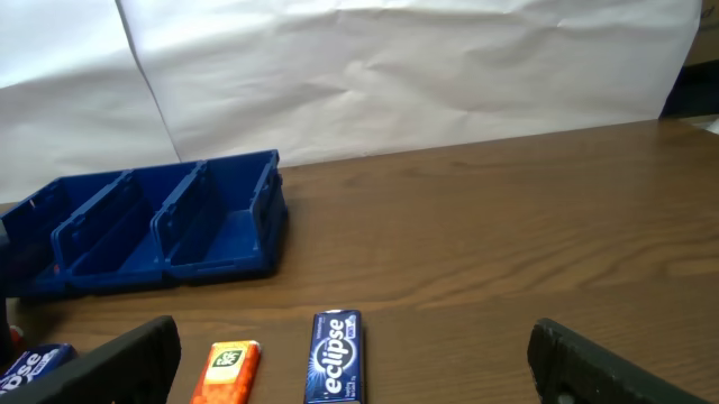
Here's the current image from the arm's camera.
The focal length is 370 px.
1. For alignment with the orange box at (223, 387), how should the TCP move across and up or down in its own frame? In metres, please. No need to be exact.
left by 0.10, down by 0.17
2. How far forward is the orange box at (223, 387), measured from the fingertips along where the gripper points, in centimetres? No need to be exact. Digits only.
9
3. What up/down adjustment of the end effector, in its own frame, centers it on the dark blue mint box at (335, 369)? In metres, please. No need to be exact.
down by 0.15
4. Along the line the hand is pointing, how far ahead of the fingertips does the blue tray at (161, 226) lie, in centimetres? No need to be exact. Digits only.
23
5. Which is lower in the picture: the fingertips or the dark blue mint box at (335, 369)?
The dark blue mint box at (335, 369).
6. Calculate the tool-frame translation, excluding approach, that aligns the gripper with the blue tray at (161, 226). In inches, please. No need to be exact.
left by 8, down by 4
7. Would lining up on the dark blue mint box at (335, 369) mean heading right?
No.
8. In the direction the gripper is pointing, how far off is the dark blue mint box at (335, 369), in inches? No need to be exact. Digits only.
4
